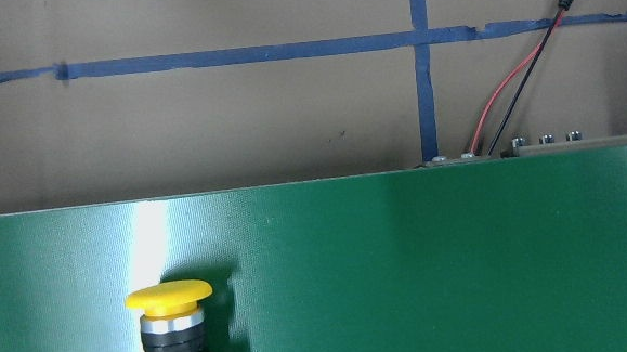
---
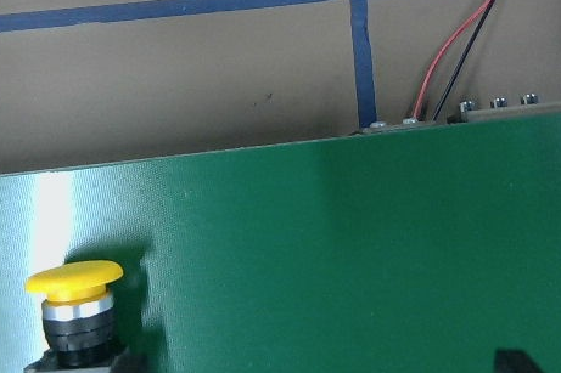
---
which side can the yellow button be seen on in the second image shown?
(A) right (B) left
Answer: B
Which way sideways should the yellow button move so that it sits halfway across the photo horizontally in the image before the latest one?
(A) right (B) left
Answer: A
